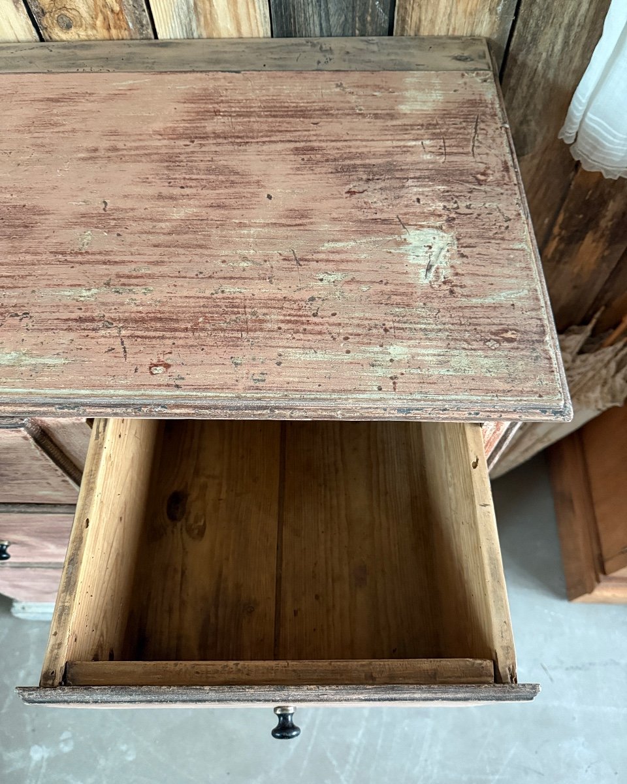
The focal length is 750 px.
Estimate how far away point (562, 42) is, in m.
0.699
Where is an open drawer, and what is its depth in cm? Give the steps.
Position in the image: (281, 568)
Edges: (66, 571), (501, 564)
Size in the image = √((501 - 66)² + (571 - 564)²) = 435 px
Actual size ≈ 40.0 cm
Distance from the camera = focal length · actual size / size in the image = 750 · 40.0 / 435 = 69.0 cm
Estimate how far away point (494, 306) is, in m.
0.549
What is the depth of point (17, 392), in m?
0.524
